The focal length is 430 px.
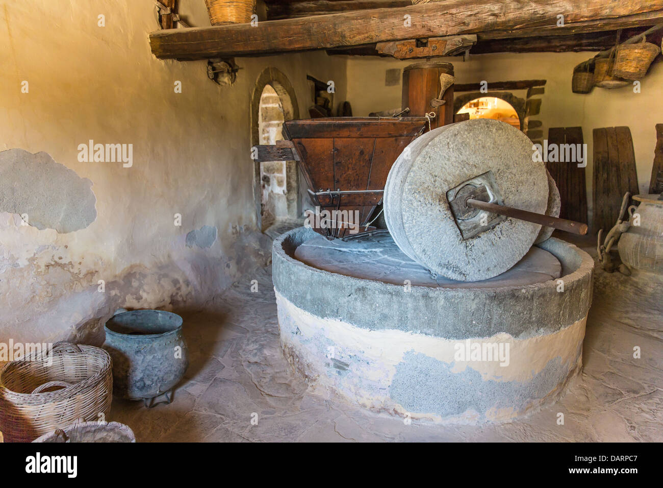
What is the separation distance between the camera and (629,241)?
4723 mm

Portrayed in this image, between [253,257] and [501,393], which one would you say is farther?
[253,257]

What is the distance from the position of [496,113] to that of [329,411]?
1206 cm

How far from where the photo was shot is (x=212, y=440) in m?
2.43

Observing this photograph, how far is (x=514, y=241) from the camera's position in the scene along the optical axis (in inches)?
108

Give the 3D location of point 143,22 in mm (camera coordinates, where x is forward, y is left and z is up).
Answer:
(3594, 1559, 1838)

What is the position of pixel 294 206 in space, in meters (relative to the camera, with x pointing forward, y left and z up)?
(6.81, 0.59, 0.58)

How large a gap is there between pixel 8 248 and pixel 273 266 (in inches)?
63.9

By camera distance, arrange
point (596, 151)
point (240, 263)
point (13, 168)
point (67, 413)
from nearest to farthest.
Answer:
point (67, 413), point (13, 168), point (240, 263), point (596, 151)

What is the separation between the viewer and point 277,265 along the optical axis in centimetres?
306

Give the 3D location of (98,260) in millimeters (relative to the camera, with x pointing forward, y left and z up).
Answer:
(3244, 1744, -120)

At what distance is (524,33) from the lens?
11.8 ft

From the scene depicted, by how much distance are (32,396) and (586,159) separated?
25.3 ft

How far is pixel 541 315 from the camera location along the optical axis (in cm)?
244

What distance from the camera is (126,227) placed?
3.50 metres

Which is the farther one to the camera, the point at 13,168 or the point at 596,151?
the point at 596,151

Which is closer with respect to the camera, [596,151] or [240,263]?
[240,263]

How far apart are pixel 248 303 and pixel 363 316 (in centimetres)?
218

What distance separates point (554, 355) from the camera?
2615 millimetres

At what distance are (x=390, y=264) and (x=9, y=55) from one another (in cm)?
268

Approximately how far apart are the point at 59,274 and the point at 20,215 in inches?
18.4

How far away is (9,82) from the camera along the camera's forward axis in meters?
2.56

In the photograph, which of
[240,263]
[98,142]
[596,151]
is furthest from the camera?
[596,151]
